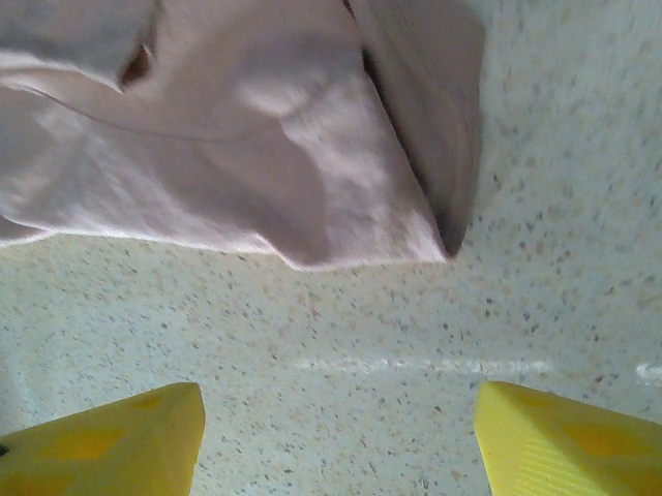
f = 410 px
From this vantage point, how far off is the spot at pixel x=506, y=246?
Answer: 15.0 cm.
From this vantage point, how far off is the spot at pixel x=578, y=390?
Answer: 15.2 cm.
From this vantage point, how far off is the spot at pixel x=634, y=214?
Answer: 13.1 cm.
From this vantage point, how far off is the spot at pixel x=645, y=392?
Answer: 14.3 cm.
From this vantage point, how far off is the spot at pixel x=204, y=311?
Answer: 22.2 cm.
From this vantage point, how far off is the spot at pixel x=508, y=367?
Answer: 16.1 cm.
